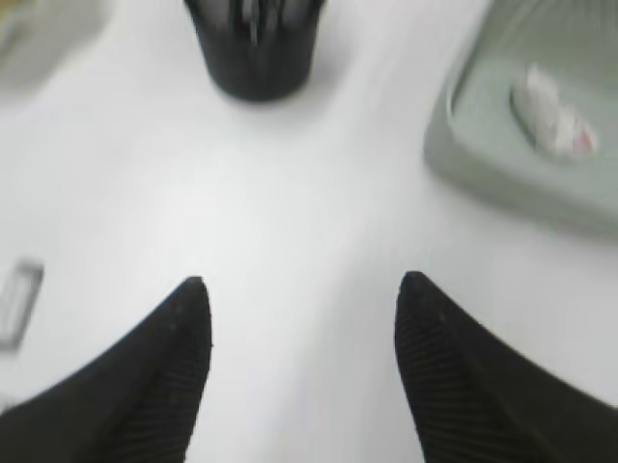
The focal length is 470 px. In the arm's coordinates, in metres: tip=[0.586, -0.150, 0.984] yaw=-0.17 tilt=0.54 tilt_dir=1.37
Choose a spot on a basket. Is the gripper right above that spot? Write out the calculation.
Basket: pixel (483, 163)
Going straight down, the gripper lands at: (297, 284)
Offset right in the picture ≈ 0.101 m
Offset up in the picture ≈ 0.066 m
Picture right, in the arm's axes = (cos(yaw), sin(yaw)) = (cos(-0.17), sin(-0.17)) = (0.986, -0.169)
Picture up, in the arm's axes = (-sin(yaw), cos(yaw)) = (0.169, 0.986)
Move = offset right * picture right + offset up * picture up = 0.101 * (0.986, -0.169) + 0.066 * (0.169, 0.986) = (0.111, 0.048) m
Target = tip + move = (0.586, -0.150) + (0.111, 0.048) = (0.697, -0.102) m
Distance to move = sqrt(0.111^2 + 0.048^2) = 0.121 m
Lined up (within 0.02 m)? 0.121 >= 0.02, so no
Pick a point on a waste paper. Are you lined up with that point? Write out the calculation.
Waste paper: pixel (550, 118)
Going straight down, the gripper lands at: (297, 284)
Offset right in the picture ≈ 0.173 m
Offset up in the picture ≈ 0.110 m
Picture right, in the arm's axes = (cos(yaw), sin(yaw)) = (cos(-0.17), sin(-0.17)) = (0.986, -0.169)
Picture up, in the arm's axes = (-sin(yaw), cos(yaw)) = (0.169, 0.986)
Move = offset right * picture right + offset up * picture up = 0.173 * (0.986, -0.169) + 0.110 * (0.169, 0.986) = (0.189, 0.079) m
Target = tip + move = (0.586, -0.150) + (0.189, 0.079) = (0.775, -0.071) m
Distance to move = sqrt(0.189^2 + 0.079^2) = 0.205 m
Lined up (within 0.02 m)? 0.205 >= 0.02, so no
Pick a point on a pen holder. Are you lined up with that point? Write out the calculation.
Pen holder: pixel (256, 43)
Going straight down, the gripper lands at: (297, 284)
Offset right in the picture ≈ -0.022 m
Offset up in the picture ≈ 0.136 m
Picture right, in the arm's axes = (cos(yaw), sin(yaw)) = (cos(-0.17), sin(-0.17)) = (0.986, -0.169)
Picture up, in the arm's axes = (-sin(yaw), cos(yaw)) = (0.169, 0.986)
Move = offset right * picture right + offset up * picture up = -0.022 * (0.986, -0.169) + 0.136 * (0.169, 0.986) = (0.001, 0.138) m
Target = tip + move = (0.586, -0.150) + (0.001, 0.138) = (0.587, -0.012) m
Distance to move = sqrt(0.001^2 + 0.138^2) = 0.138 m
Lined up (within 0.02 m)? 0.138 >= 0.02, so no
